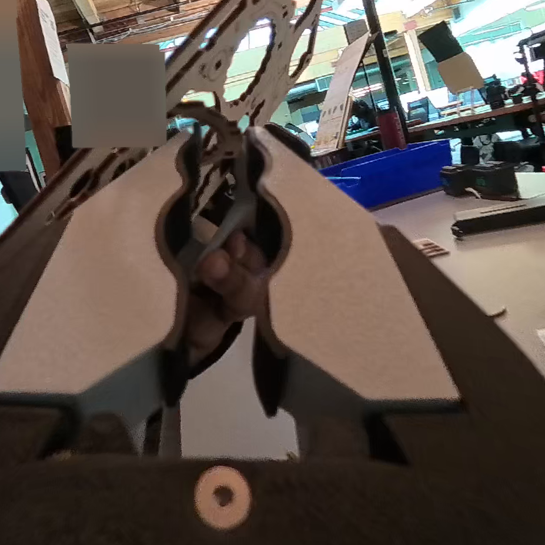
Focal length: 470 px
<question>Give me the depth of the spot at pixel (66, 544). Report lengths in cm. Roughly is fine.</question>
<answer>5 cm</answer>
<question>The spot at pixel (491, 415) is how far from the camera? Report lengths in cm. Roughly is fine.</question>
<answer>7 cm</answer>
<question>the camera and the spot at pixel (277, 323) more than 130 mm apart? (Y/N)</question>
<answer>N</answer>
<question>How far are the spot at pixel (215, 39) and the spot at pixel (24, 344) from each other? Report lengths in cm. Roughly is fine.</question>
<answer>9 cm</answer>
